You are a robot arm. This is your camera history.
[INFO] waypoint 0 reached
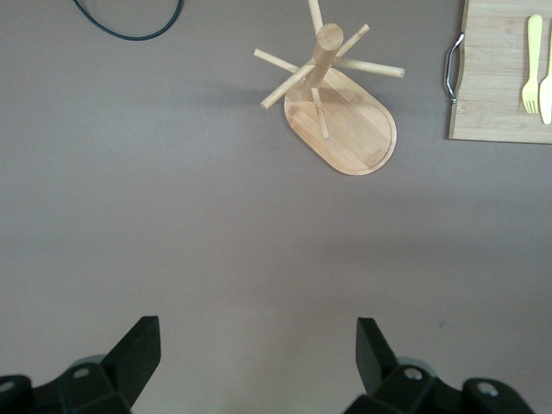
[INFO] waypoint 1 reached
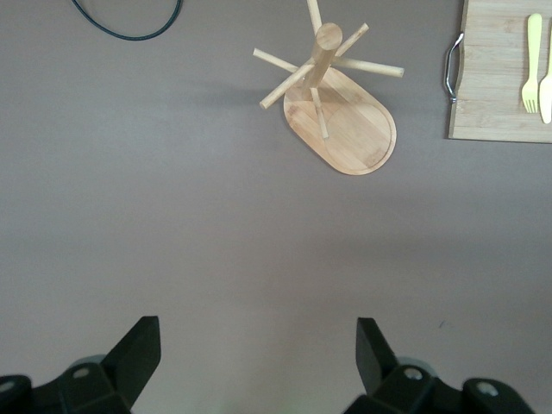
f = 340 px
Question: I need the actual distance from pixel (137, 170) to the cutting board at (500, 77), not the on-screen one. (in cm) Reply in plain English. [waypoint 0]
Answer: It's about 66.6 cm.

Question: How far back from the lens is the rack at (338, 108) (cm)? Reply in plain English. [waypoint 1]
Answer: It's roughly 59.1 cm from the lens.

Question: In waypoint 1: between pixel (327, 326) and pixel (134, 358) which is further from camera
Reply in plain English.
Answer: Pixel (327, 326) is the farther one.

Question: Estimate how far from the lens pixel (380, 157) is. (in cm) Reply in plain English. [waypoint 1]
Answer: It's 60.3 cm away.

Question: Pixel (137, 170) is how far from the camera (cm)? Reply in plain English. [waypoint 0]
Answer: 61.9 cm from the camera.

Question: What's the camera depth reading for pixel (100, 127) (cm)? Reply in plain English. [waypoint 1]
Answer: Approximately 60.7 cm.

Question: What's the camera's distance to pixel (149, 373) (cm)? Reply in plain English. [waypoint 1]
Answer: I'd say 13.8 cm.

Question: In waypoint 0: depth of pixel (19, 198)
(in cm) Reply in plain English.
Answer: It's about 62.8 cm away.

